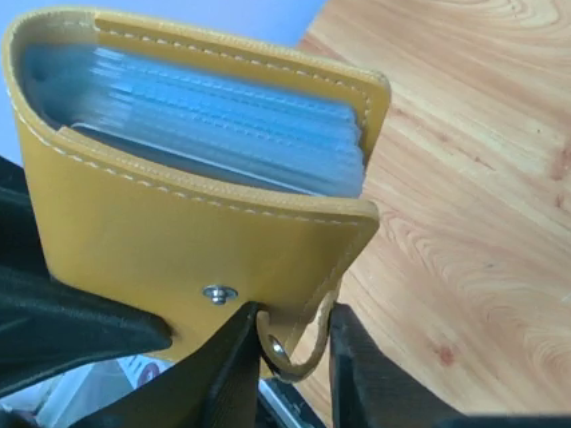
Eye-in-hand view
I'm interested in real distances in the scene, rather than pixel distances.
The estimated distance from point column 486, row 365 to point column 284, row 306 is three hundred twenty-two millimetres.
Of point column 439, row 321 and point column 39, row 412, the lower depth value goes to point column 439, row 321.
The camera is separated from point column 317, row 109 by one hundred twelve millimetres.
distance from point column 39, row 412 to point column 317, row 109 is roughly seven hundred thirty-nine millimetres
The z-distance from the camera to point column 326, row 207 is one hundred millimetres.
